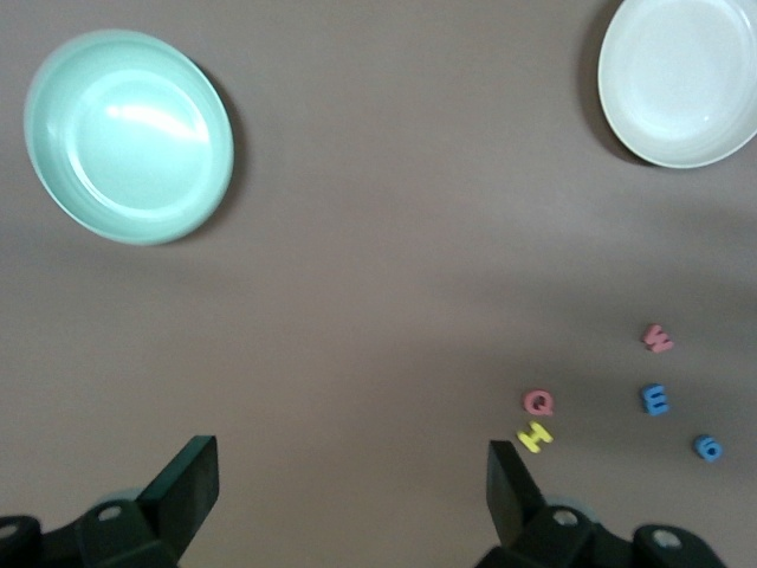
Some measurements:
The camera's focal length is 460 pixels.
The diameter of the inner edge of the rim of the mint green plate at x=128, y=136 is 0.191 metres.
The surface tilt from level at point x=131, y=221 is 27 deg.
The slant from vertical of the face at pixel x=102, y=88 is 82 deg.
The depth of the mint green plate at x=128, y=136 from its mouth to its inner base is 0.021 metres.
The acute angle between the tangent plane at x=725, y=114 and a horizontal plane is 12 deg.
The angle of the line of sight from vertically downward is 12 deg.
